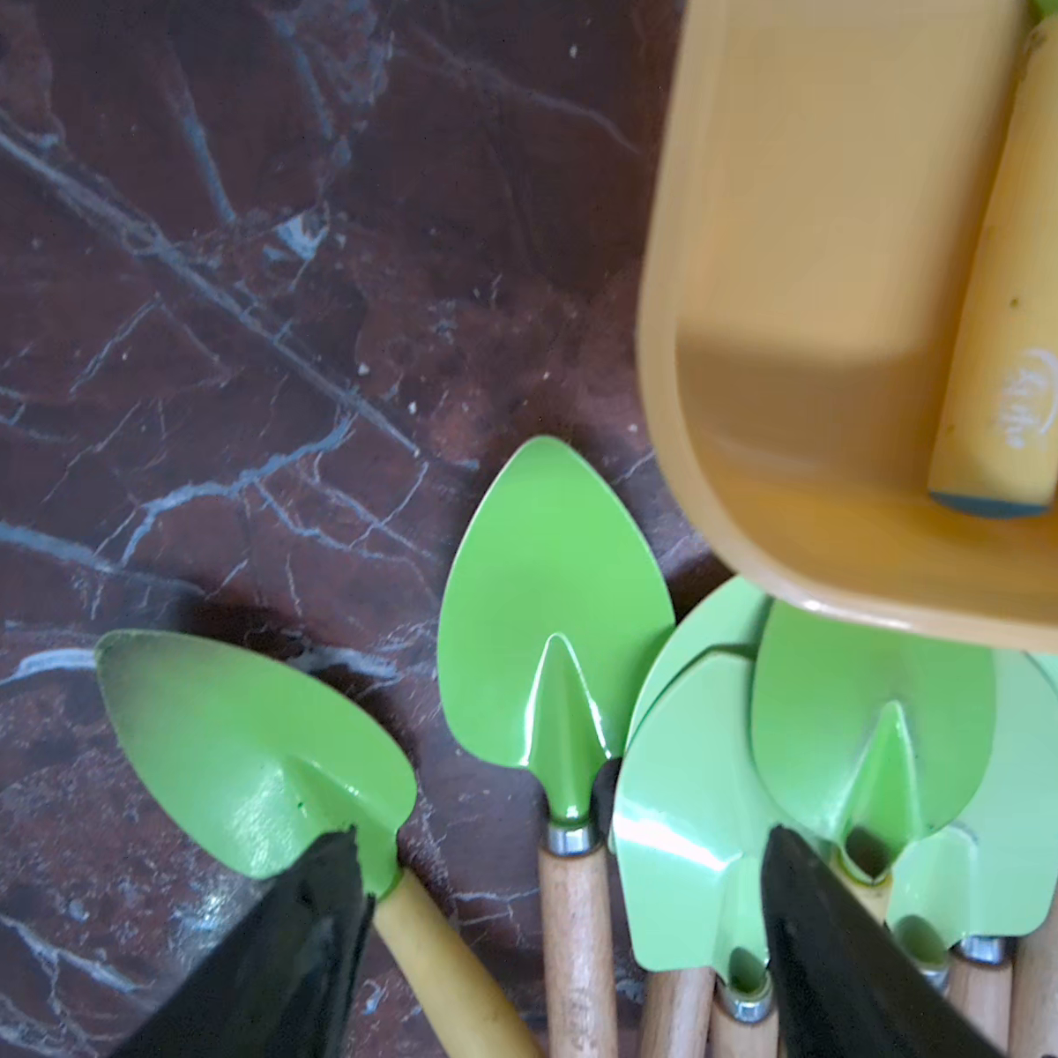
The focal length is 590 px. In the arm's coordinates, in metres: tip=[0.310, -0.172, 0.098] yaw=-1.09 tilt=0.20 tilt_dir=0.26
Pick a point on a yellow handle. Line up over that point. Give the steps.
Yellow handle: at (475, 1023)
Going straight down, the gripper lands at: (545, 629)
Offset right in the picture: about -0.025 m
Offset up in the picture: about -0.126 m
Picture right, in the arm's axes = (cos(yaw), sin(yaw)) = (cos(-1.09), sin(-1.09)) = (0.462, -0.887)
Picture up, in the arm's axes = (-sin(yaw), cos(yaw)) = (0.887, 0.462)
Move = offset right * picture right + offset up * picture up = -0.025 * (0.462, -0.887) + (-0.126) * (0.887, 0.462) = (-0.123, -0.036) m
New position = tip + move = (0.310, -0.172) + (-0.123, -0.036) = (0.187, -0.208) m
Distance to move = sqrt((-0.123)^2 + (-0.036)^2) = 0.128 m
Lined up before moving (within 0.02 m)? 0.128 >= 0.02, so no
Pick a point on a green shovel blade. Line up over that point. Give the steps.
Green shovel blade: at (257, 755)
Going straight down, the gripper lands at: (545, 629)
Offset right in the picture: about -0.090 m
Offset up in the picture: about -0.039 m
Picture right, in the arm's axes = (cos(yaw), sin(yaw)) = (cos(-1.09), sin(-1.09)) = (0.462, -0.887)
Picture up, in the arm's axes = (-sin(yaw), cos(yaw)) = (0.887, 0.462)
Move = offset right * picture right + offset up * picture up = -0.090 * (0.462, -0.887) + (-0.039) * (0.887, 0.462) = (-0.076, 0.062) m
New position = tip + move = (0.310, -0.172) + (-0.076, 0.062) = (0.234, -0.110) m
Distance to move = sqrt((-0.076)^2 + 0.062^2) = 0.098 m
Lined up before moving (within 0.02 m)? 0.098 >= 0.02, so no
